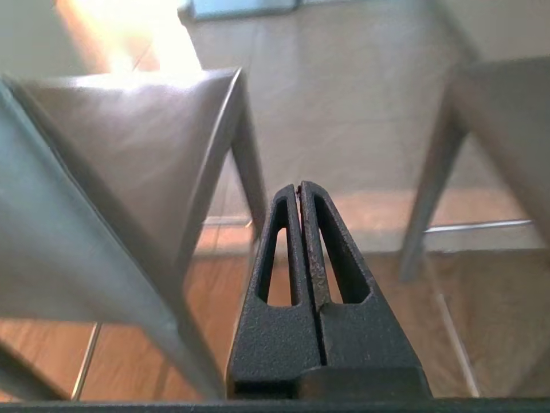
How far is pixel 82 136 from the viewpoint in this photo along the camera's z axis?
528 millimetres

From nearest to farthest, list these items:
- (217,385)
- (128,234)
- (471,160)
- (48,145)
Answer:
(48,145) → (128,234) → (217,385) → (471,160)

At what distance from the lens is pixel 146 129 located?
20.60 inches

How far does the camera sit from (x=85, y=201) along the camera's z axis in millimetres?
221

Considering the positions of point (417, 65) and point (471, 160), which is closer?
point (471, 160)

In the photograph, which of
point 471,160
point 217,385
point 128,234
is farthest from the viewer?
point 471,160

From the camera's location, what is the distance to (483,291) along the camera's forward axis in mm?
919

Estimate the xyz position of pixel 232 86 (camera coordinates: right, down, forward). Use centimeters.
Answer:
(-6.5, -18.5, 57.3)

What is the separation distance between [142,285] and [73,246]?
0.068 m

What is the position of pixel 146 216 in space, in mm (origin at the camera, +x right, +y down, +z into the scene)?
(-143, 11, 413)

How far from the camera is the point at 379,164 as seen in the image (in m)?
1.279

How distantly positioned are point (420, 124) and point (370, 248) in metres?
0.618

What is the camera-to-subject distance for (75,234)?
235mm

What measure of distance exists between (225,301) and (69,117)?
59.4 cm

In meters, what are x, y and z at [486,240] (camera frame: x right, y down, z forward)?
(0.584, 0.094, 1.014)

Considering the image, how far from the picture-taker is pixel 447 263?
3.223ft

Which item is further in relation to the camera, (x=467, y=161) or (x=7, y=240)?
(x=467, y=161)

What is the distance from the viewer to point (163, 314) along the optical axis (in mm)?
337

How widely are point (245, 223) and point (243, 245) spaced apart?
8.2 centimetres

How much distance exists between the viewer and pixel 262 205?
2.686ft

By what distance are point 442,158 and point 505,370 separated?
512 millimetres

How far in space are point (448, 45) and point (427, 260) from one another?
1.228 m
